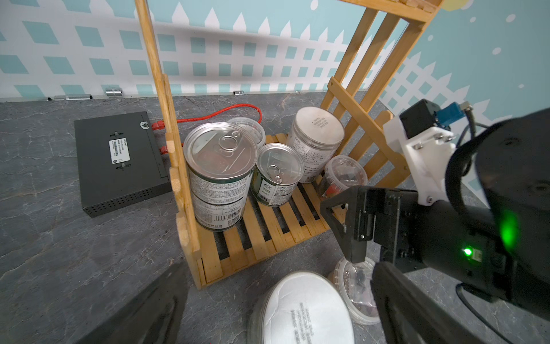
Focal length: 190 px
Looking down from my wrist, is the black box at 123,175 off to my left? yes
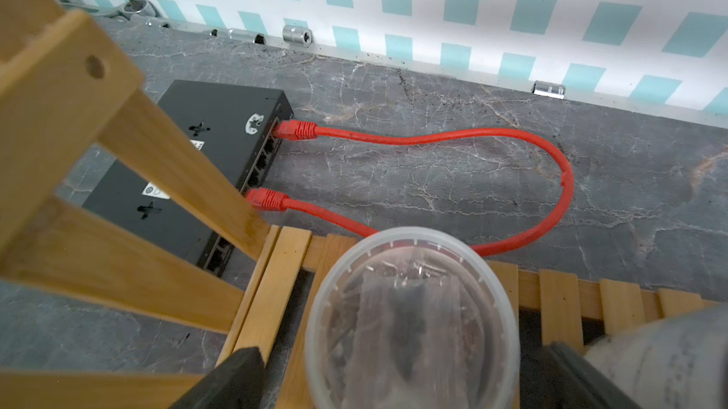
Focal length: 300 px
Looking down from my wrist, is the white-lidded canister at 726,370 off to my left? no
